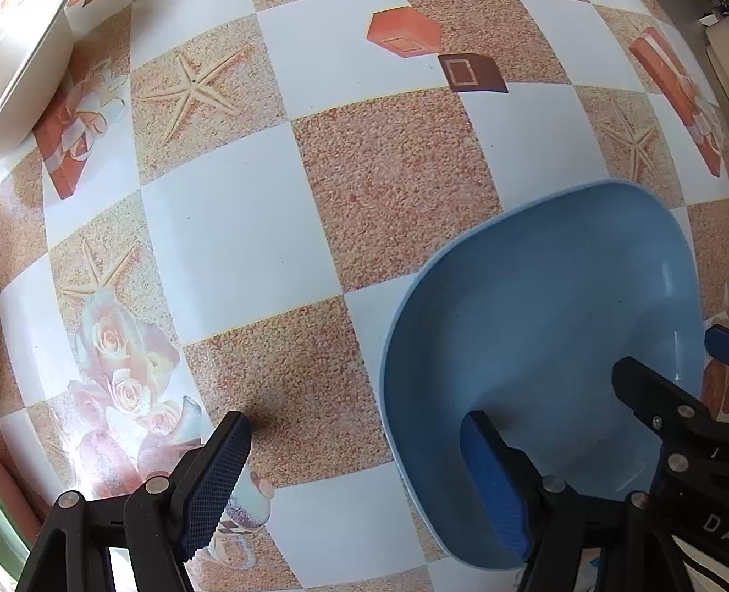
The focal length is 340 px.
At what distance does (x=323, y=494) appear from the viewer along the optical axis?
11.5 cm

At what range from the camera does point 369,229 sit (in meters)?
0.109

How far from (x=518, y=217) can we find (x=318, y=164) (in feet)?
0.231

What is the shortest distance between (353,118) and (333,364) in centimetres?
8.5

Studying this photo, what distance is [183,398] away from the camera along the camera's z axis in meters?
0.110

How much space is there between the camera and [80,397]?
0.355 feet

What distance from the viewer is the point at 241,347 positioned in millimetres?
110

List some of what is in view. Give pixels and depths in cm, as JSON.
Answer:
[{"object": "table", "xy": [231, 239], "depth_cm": 10.8}, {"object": "blue dish", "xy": [544, 338], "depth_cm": 11.2}]

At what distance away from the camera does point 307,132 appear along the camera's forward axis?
0.107 meters

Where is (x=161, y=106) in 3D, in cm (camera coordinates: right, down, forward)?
(-8.0, -7.8, 10.3)

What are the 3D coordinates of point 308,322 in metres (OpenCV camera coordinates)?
(-0.018, 0.009, 0.111)

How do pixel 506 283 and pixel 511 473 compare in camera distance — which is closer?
pixel 511 473

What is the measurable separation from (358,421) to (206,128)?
0.121 meters

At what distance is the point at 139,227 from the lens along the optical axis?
10.6cm

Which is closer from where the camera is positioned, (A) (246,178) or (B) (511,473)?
(B) (511,473)

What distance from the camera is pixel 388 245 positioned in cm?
11.0

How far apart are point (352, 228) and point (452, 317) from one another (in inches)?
1.74
